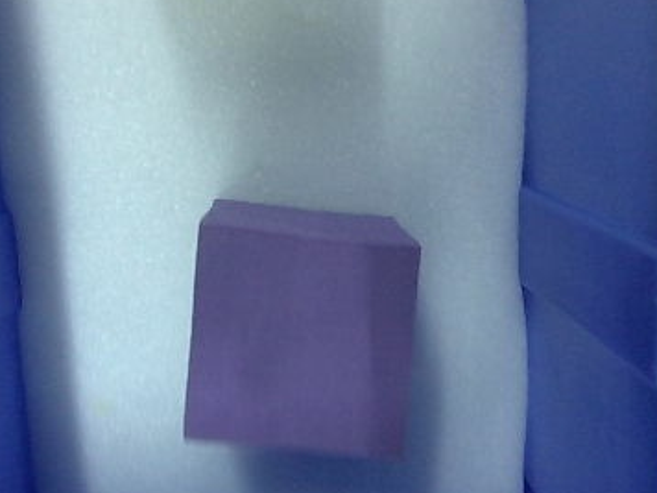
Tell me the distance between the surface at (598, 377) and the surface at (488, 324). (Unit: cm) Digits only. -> 6.7
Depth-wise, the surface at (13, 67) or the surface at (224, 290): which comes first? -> surface at (224, 290)
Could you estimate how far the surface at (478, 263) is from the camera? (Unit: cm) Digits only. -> 29.0
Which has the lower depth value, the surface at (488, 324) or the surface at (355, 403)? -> surface at (355, 403)
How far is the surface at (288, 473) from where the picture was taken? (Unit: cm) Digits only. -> 29.9
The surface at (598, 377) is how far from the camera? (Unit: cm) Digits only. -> 22.9
